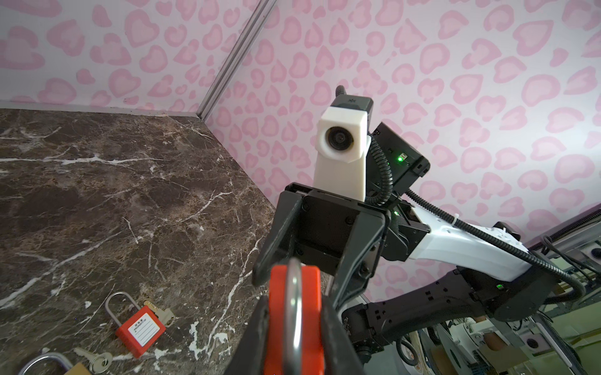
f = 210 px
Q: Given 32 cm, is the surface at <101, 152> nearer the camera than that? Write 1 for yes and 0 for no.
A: 0
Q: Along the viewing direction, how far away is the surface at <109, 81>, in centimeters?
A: 48.9 cm
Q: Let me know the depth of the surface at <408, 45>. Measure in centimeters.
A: 57.8 cm
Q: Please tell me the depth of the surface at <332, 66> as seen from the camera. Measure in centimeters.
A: 64.9 cm
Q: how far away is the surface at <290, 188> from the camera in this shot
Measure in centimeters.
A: 21.3 cm
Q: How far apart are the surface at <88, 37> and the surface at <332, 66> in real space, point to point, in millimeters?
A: 577 mm
